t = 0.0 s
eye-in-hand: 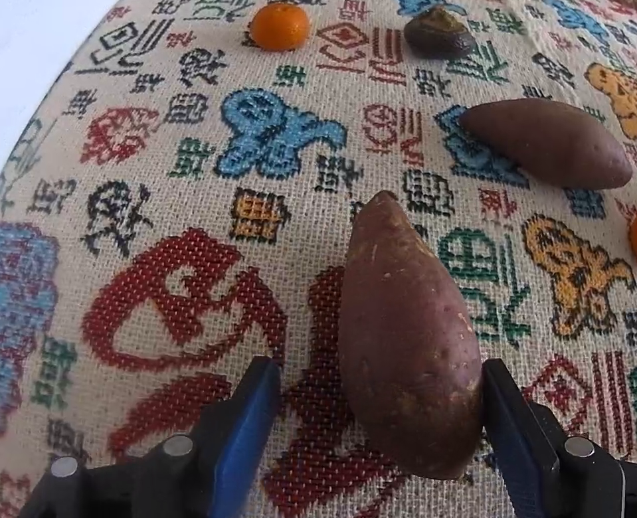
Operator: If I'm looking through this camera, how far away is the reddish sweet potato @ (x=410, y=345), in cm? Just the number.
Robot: 9.5
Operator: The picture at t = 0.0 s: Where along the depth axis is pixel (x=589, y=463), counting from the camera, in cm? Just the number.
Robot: 6.0
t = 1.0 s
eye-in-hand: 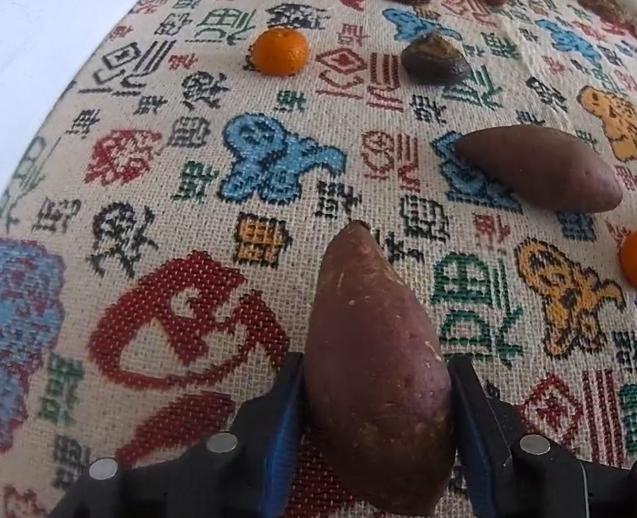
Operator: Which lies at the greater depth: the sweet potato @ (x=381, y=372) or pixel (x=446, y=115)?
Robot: pixel (x=446, y=115)
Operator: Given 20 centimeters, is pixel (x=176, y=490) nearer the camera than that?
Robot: yes
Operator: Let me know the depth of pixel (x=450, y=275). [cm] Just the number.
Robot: 16.0
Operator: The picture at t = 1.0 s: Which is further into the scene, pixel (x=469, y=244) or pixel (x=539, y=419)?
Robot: pixel (x=469, y=244)
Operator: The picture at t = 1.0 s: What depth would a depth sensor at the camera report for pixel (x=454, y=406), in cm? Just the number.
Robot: 9.8
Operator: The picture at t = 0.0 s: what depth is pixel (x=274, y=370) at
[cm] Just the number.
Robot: 11.0
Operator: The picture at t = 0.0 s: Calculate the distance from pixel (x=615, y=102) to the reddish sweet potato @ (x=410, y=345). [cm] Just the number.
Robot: 25.6
